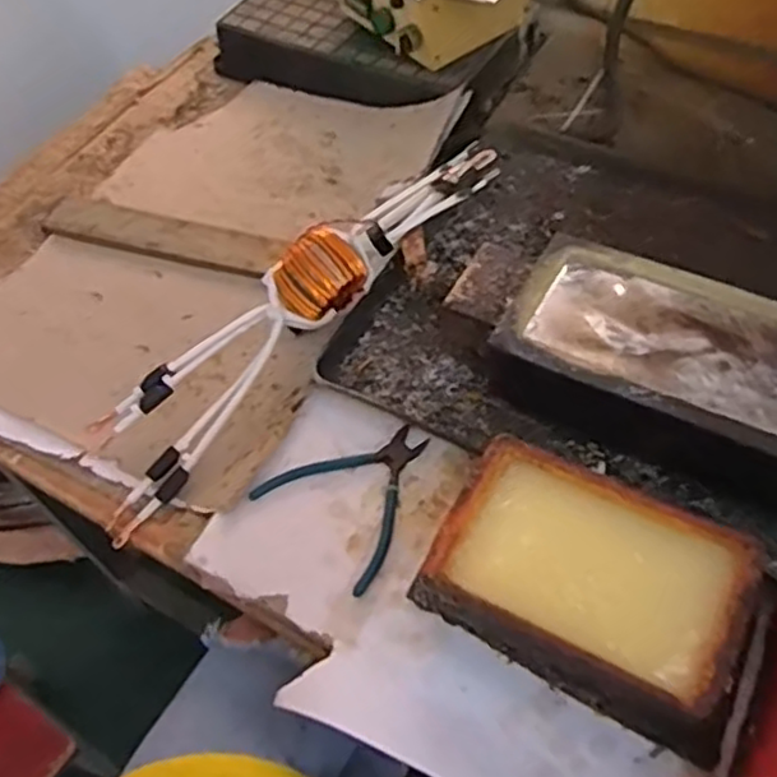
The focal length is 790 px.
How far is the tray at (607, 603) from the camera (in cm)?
55.3
